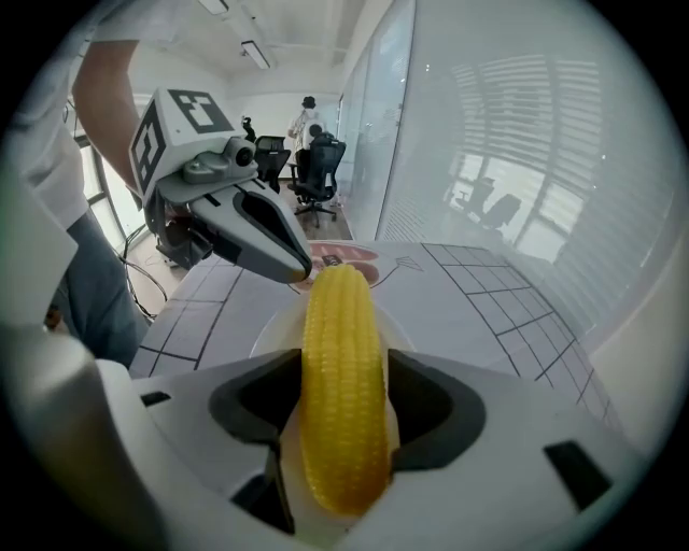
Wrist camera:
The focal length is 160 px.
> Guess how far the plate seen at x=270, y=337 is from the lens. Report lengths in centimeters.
12.1 cm.
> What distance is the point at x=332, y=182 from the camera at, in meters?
1.796 m.
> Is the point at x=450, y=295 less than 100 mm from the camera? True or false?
False.
